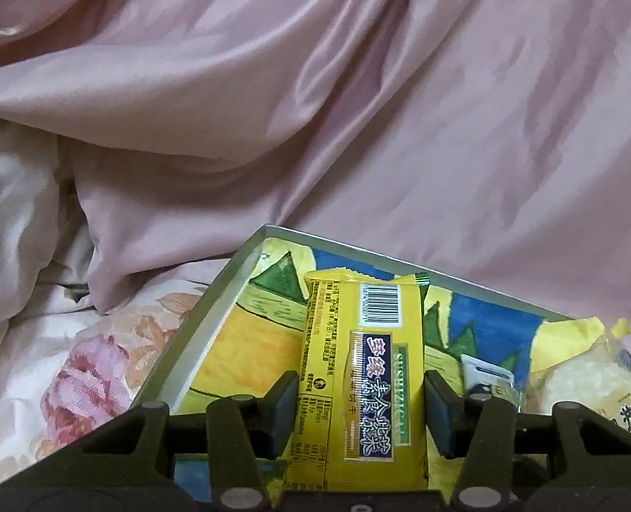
Question: Estimate depth: the surface at 60,116. [millimetres] Number only.
Answer: 195

Question: how about the surface at 99,422, is it farther than 100 millimetres from the camera
Answer: Yes

Question: What's the distance from my viewpoint to the surface at 107,367 (millimetres)? Number only.
Answer: 217

Question: Guess how far the surface at 199,280 is from the lens. [millimetres] Number only.
Answer: 314

Question: From this vantage point, how far off is the surface at 494,171 (millimetres)? Number only.
Answer: 414

Question: Which of these two is further from the camera: the surface at 129,120, the surface at 73,273?
Answer: surface at 73,273

